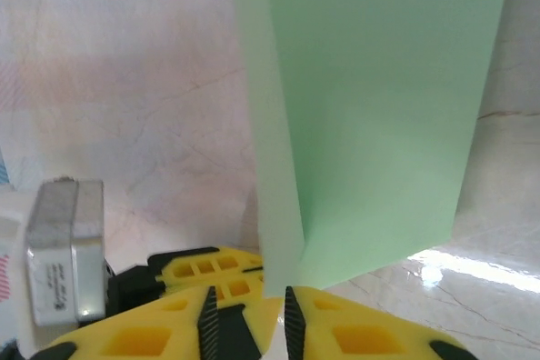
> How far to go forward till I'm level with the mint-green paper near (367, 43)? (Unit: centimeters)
Counting only the direction the gripper points, the mint-green paper is ahead of the jaw tips by 7.0 centimeters.
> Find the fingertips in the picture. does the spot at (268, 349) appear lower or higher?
In the picture, the spot at (268, 349) appears lower than the fingertips.
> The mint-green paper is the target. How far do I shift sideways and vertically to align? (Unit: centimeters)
Aligning the claw with the mint-green paper in the end effector's frame takes 4.3 centimeters right and 5.6 centimeters up.
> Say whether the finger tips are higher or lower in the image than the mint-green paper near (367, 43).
The finger tips are lower in the image.
